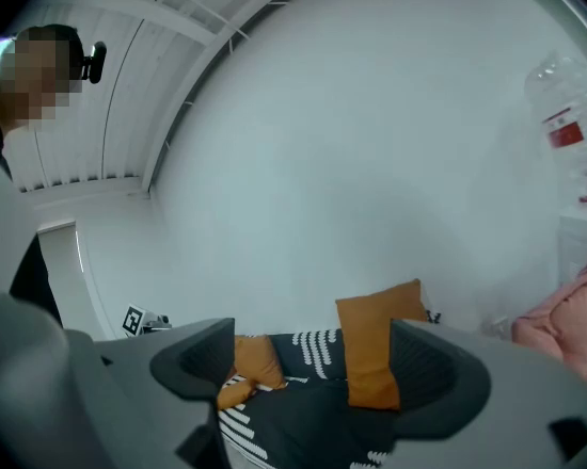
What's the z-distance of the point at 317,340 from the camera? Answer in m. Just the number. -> 0.78
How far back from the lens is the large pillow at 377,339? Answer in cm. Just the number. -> 49
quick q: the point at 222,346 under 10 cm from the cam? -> yes
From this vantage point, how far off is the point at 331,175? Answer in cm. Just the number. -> 65
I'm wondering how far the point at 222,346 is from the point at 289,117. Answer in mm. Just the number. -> 900
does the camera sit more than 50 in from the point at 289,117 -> no
